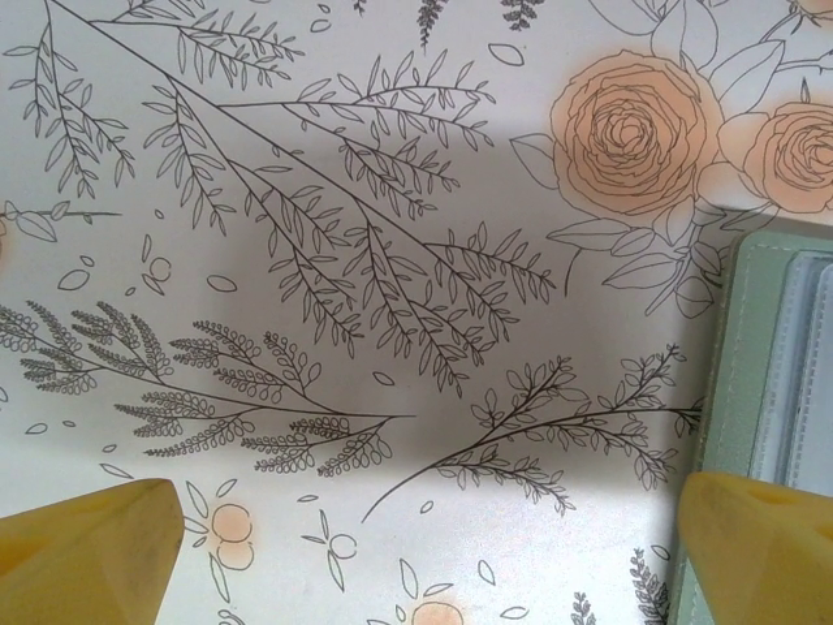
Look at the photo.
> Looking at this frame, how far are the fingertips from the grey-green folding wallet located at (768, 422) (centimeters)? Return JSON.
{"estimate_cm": 8.6}
